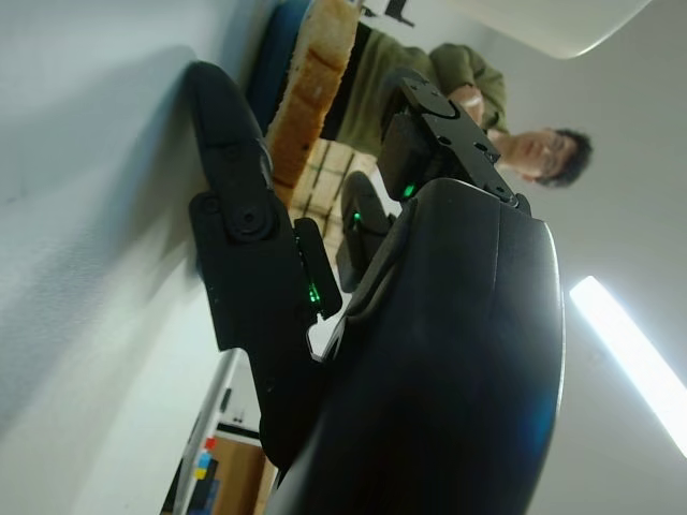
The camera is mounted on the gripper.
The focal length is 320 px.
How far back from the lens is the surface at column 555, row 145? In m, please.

1.38

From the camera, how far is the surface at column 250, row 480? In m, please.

2.86

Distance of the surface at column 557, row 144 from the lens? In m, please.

1.38

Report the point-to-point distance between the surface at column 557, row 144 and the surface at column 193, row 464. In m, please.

1.99

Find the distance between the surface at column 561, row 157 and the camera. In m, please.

1.38

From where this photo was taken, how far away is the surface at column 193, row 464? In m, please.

1.26

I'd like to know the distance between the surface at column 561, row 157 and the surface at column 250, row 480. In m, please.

3.32

